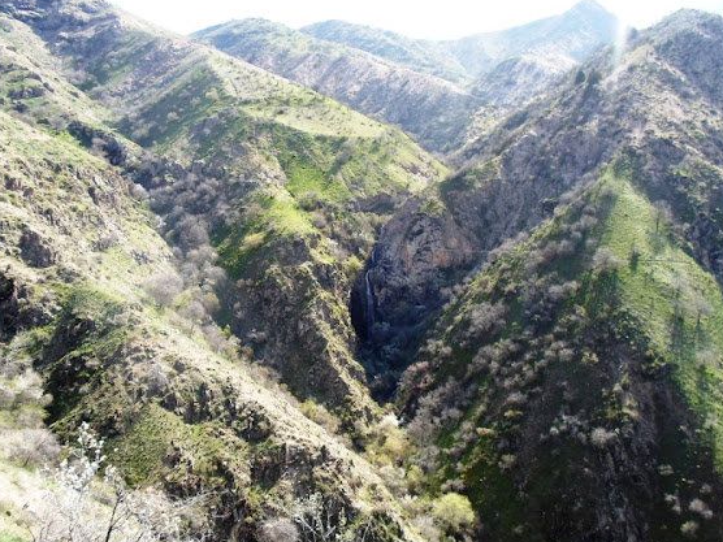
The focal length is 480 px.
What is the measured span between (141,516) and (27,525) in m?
13.9

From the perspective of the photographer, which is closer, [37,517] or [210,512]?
[37,517]

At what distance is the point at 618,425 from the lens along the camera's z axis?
6297cm

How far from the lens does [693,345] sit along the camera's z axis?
67.6 meters

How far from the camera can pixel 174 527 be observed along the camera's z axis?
19096mm

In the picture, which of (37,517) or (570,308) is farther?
(570,308)

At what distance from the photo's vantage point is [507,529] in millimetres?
60486

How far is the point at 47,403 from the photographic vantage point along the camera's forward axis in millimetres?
52854

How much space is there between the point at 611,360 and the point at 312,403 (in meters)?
44.4

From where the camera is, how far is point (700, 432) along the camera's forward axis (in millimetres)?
60040

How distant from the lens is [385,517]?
5216 centimetres

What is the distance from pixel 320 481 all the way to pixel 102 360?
30116mm

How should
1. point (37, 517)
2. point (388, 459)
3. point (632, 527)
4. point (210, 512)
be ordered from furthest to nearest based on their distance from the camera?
point (388, 459) → point (632, 527) → point (210, 512) → point (37, 517)

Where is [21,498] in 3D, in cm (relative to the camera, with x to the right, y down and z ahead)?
(-2432, 1628, 3283)

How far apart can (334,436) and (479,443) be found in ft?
69.5

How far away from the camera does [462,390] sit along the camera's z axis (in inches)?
3119

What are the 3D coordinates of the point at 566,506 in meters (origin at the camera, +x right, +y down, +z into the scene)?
(25.32, 29.26, 59.84)

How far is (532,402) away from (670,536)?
841 inches

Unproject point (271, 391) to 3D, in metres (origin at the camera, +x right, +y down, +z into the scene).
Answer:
(-13.70, 18.27, 71.10)

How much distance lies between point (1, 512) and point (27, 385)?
27134 mm

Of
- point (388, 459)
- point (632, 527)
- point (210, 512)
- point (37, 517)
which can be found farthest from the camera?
point (388, 459)

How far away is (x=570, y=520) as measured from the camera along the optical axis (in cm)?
5882
